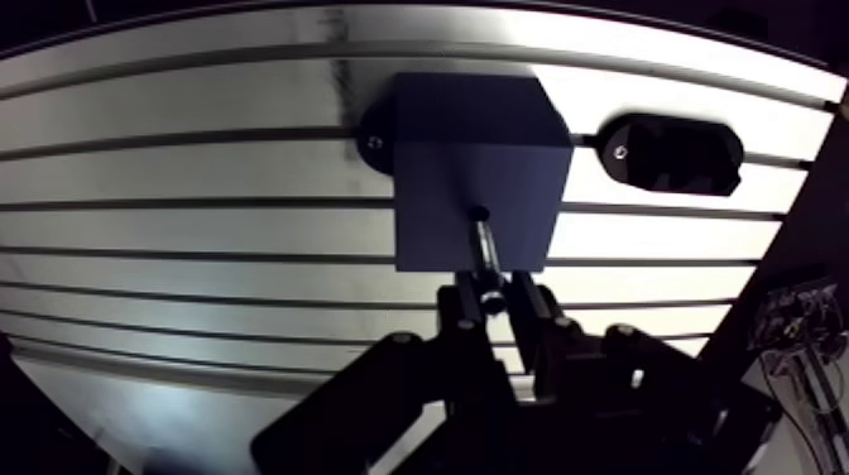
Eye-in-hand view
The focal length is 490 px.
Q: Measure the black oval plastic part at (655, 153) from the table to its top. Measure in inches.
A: Approximately 1.6 inches.
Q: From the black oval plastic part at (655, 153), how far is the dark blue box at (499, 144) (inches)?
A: Approximately 4.4 inches.
